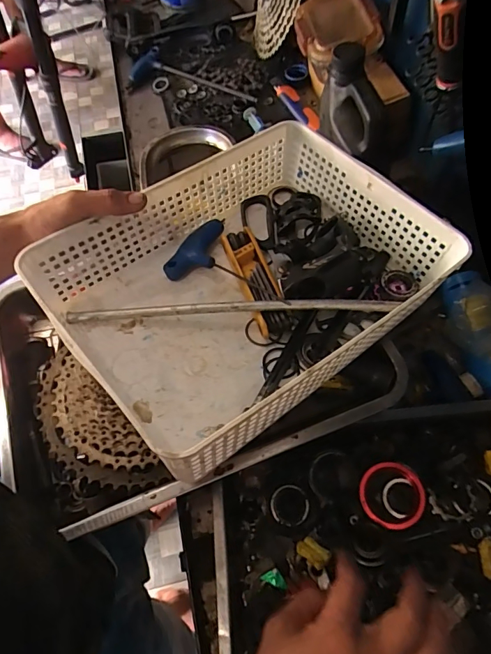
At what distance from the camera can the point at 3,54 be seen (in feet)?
3.264

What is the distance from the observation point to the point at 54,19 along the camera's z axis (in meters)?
2.154

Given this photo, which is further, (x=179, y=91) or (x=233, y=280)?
(x=179, y=91)

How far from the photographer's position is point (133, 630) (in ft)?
1.551

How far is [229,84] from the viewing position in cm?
72.7

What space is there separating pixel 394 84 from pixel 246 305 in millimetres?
418

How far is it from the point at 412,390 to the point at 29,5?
3.691 feet

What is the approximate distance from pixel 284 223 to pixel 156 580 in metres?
1.108

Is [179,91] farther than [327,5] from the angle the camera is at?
Yes

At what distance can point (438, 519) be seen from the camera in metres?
0.417

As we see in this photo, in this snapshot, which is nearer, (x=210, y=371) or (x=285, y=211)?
(x=210, y=371)

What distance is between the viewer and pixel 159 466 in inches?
15.25

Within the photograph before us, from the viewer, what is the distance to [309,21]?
0.604 metres

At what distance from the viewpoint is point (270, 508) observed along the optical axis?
1.410 feet

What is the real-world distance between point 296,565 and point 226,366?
0.212 metres

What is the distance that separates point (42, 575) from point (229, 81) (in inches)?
29.55

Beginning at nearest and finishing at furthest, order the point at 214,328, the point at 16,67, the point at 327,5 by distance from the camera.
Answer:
the point at 214,328, the point at 327,5, the point at 16,67

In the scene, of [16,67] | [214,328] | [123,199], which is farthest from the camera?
[16,67]

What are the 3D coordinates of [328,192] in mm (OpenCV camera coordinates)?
(93, -153, 473)

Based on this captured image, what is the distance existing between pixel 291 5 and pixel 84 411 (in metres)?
0.674

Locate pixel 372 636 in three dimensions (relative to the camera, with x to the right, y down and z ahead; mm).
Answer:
(89, 216, 291)

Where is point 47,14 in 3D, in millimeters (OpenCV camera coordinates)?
(-1019, -1612, 2158)

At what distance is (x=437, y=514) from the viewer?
422 mm
